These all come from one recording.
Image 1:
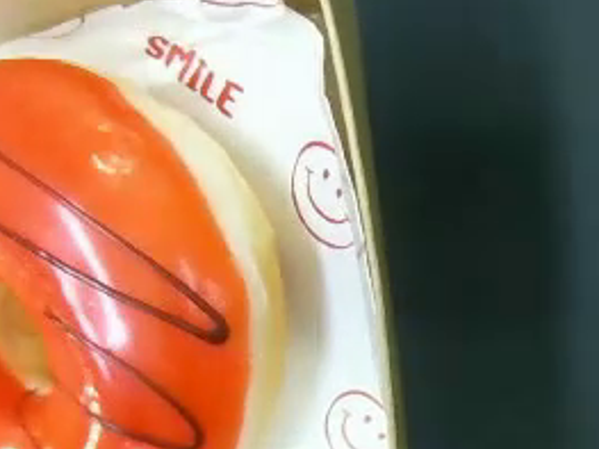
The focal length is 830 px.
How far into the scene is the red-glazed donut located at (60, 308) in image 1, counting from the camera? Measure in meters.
About 0.121 meters

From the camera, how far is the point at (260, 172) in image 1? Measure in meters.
About 0.132 meters

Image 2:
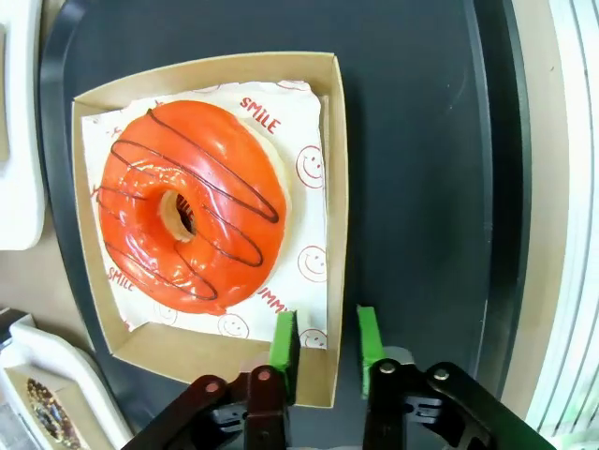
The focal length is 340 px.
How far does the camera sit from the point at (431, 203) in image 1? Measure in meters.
About 0.216 meters

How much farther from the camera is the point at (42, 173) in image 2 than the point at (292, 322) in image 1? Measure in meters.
0.041 meters

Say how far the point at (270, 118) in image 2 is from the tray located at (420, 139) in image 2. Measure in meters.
About 0.063 meters

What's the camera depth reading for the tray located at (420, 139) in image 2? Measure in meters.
About 0.134 meters

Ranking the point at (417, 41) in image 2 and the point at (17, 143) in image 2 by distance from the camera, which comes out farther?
The point at (17, 143) in image 2

